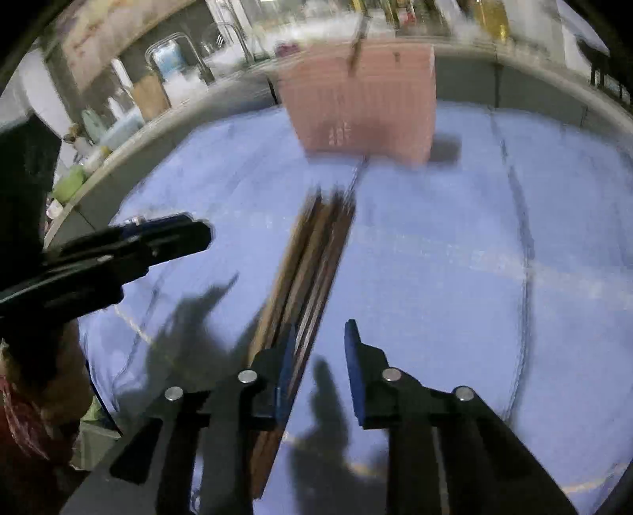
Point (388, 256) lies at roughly 6.7 inches from the camera.
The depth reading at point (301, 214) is 8.4 inches.
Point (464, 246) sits 6.1 inches from the camera.
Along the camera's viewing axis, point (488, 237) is 6.0 inches out.
